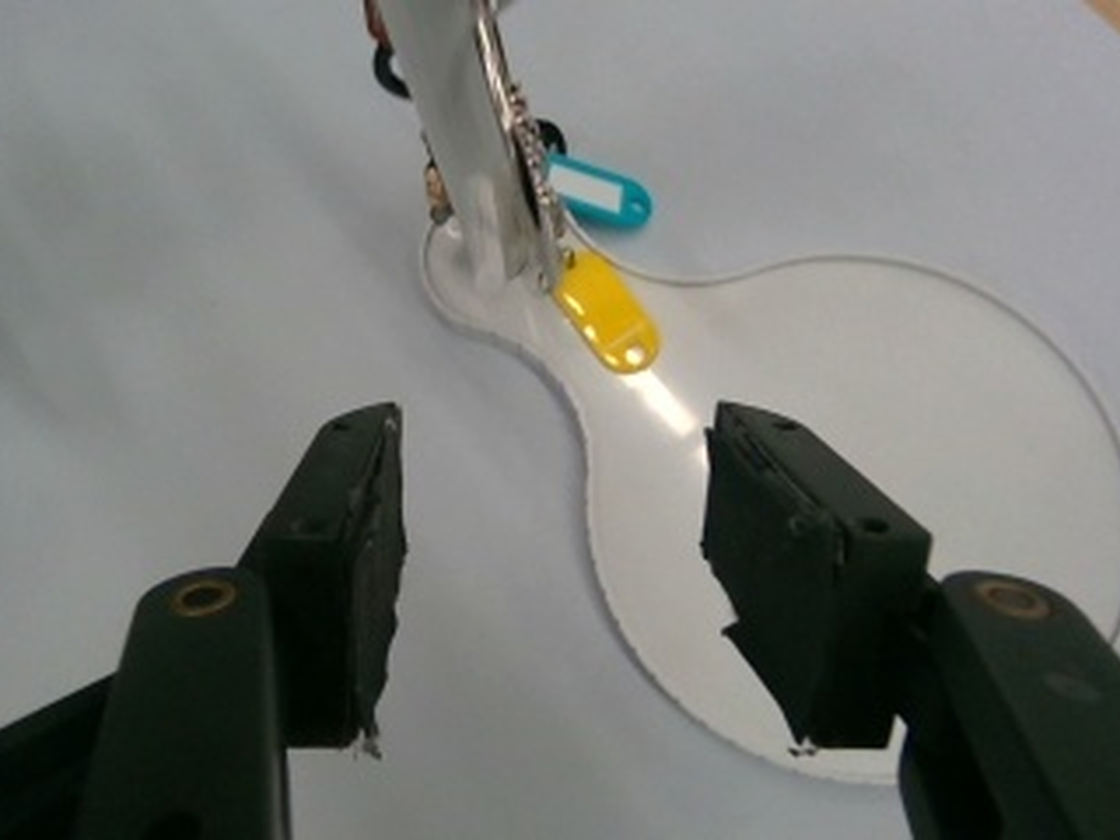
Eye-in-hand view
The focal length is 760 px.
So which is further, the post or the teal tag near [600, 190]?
The teal tag
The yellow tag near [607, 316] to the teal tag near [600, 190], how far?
4.8 cm
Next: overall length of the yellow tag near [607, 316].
4.7 cm
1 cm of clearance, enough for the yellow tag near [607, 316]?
Nope
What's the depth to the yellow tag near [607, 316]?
27.0 cm
